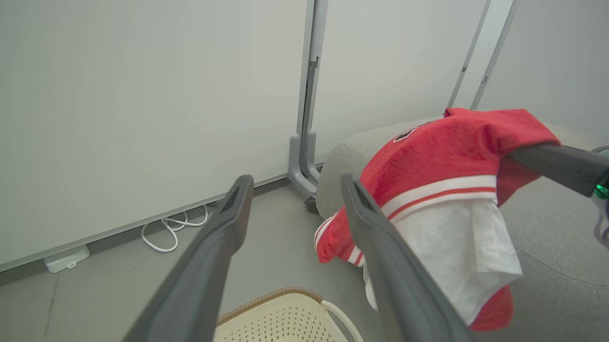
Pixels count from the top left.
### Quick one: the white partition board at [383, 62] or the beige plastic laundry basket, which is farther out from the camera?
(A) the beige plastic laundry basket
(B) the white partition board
B

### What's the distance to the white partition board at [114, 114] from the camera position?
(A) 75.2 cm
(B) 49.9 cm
B

